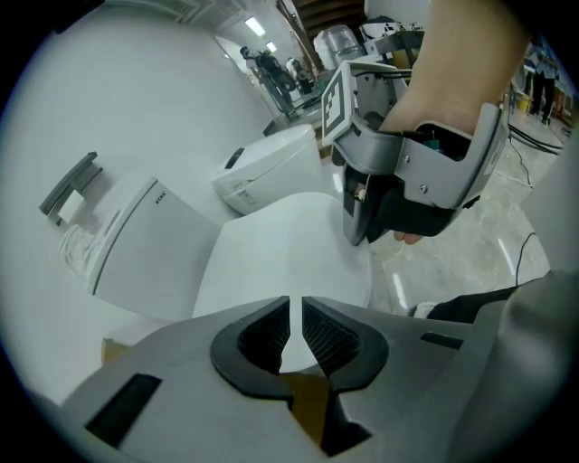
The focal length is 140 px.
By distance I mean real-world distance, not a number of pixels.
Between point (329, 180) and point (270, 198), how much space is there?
511 millimetres

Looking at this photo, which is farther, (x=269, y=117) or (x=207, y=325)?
(x=269, y=117)

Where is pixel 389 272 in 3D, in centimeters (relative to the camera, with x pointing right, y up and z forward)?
(39.8, -17.6, 48.5)

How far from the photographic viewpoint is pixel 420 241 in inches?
18.46

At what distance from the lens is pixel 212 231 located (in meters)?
0.43

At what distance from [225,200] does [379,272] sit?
90.8 cm

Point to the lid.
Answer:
(280, 261)

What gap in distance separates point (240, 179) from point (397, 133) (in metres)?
0.69

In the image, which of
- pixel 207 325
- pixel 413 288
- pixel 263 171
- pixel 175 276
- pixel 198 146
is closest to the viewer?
pixel 207 325

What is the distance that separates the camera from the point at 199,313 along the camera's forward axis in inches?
10.96

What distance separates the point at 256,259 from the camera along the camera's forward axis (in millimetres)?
297

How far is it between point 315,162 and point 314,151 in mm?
59

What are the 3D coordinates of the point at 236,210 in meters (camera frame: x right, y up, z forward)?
(-0.369, 0.131, 0.852)

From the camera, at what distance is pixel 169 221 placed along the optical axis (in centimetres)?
31.4

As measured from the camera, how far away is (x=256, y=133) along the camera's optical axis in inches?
56.67

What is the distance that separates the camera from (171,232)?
312 mm

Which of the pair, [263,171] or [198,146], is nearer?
[263,171]

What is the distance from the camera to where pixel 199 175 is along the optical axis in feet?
2.29
